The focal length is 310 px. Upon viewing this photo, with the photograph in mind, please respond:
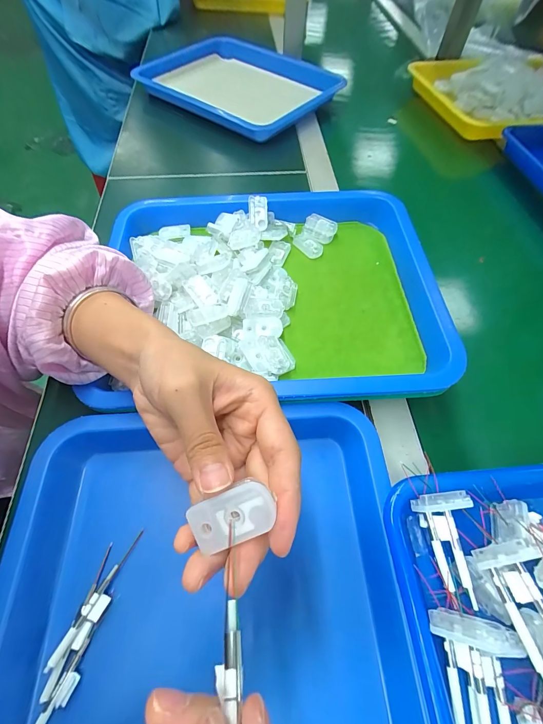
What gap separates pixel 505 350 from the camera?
79.8 centimetres

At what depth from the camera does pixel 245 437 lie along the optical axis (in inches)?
6.46

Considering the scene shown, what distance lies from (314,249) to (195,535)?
31.6 centimetres

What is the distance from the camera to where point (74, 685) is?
0.190m

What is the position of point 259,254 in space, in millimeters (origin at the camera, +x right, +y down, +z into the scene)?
(-13, -113, 326)

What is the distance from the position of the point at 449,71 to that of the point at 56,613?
997mm

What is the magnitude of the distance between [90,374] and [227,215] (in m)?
0.232

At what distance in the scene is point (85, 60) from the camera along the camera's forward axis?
84.9 cm

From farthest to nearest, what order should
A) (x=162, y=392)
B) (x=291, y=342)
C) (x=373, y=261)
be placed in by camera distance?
(x=373, y=261)
(x=291, y=342)
(x=162, y=392)

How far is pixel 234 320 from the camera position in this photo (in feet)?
1.000

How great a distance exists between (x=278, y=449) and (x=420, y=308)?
235mm

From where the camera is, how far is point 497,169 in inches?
21.74

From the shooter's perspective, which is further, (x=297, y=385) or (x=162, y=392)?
(x=297, y=385)

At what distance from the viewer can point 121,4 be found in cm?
74.1

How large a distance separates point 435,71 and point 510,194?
0.987 feet

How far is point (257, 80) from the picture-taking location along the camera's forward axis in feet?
2.129

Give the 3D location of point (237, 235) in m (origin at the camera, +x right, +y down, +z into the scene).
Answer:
(-0.037, -0.140, 0.347)

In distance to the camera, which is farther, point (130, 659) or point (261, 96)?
point (261, 96)

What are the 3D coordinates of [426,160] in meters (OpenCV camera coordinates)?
(0.324, -0.421, 0.651)

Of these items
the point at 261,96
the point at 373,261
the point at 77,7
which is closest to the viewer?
the point at 373,261

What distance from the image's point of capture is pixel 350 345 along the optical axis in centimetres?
29.7

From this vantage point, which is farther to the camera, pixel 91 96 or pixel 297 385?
pixel 91 96

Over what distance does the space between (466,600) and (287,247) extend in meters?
0.342
